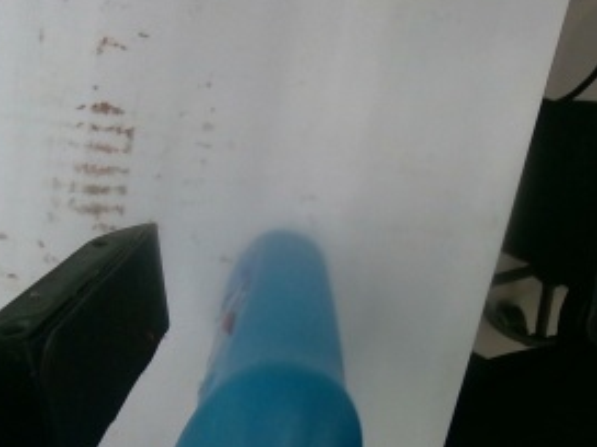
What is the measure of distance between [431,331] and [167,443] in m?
0.16

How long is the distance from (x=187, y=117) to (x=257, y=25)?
56 mm

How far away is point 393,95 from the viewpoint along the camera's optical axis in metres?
0.24

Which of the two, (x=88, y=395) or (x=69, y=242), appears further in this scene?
(x=69, y=242)

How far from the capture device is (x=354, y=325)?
264 mm

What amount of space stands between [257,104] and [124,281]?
16.7 centimetres

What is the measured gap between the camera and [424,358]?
10.72 inches

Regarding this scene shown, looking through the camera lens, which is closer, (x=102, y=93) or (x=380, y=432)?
(x=102, y=93)

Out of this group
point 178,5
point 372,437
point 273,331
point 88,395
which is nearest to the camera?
point 88,395

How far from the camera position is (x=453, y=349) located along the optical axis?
27.3 cm

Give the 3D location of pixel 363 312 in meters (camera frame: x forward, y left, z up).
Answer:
(0.263, -0.036, -0.049)

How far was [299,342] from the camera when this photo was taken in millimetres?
134

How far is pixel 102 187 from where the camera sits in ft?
0.78

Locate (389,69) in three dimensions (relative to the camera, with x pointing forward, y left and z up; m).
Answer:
(0.240, -0.047, 0.079)

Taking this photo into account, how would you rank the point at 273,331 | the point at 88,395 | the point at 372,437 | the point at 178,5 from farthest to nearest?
the point at 372,437 > the point at 178,5 > the point at 273,331 > the point at 88,395

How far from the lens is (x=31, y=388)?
0.207 feet

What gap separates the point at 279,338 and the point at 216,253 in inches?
4.81

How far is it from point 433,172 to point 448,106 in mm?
36

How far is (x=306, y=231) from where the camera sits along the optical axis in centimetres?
25.1

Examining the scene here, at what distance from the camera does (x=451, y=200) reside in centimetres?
25.4

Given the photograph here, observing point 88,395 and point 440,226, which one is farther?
point 440,226

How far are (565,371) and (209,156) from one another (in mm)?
412

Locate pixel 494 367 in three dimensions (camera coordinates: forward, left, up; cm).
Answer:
(47.3, -20.0, -14.6)
